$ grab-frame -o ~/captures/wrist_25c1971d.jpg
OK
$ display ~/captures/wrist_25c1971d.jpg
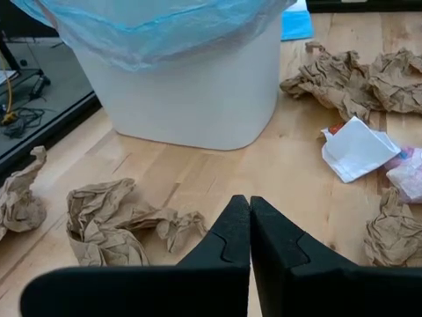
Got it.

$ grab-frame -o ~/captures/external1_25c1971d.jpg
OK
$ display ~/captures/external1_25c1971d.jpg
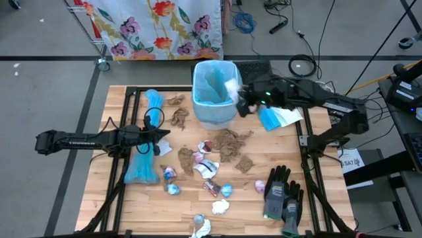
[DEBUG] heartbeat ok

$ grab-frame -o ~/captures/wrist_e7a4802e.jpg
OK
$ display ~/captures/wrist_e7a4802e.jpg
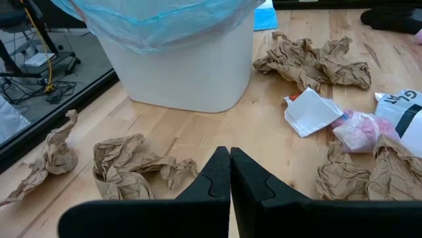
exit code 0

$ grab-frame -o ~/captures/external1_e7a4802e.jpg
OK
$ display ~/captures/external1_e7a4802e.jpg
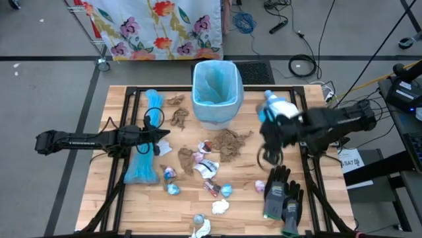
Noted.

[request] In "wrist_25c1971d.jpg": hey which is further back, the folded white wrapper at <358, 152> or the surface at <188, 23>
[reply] the folded white wrapper at <358, 152>
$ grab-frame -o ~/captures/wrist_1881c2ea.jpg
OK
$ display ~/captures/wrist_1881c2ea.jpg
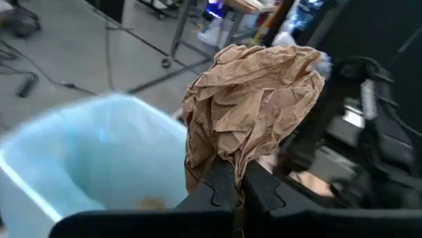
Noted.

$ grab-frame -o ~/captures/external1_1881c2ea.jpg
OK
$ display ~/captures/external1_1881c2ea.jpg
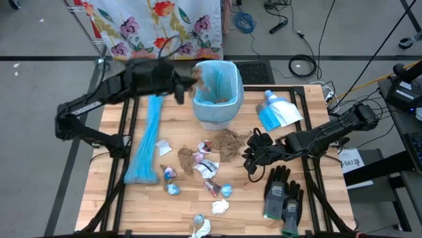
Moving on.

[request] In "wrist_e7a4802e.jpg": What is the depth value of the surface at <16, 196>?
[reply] about 21.3 cm
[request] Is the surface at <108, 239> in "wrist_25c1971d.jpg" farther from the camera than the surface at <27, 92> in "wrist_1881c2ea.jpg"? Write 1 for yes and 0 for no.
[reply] 0
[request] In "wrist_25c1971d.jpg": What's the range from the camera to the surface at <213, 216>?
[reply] about 23.2 cm
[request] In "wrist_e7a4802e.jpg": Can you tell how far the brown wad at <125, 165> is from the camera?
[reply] about 23.4 cm
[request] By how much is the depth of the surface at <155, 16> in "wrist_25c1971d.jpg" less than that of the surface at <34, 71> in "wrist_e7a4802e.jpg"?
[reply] 260.8 cm
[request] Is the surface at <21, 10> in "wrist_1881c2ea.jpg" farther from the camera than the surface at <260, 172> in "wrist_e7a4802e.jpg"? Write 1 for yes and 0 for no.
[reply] 1
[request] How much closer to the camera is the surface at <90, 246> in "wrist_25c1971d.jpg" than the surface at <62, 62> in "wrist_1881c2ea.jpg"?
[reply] 195.9 cm
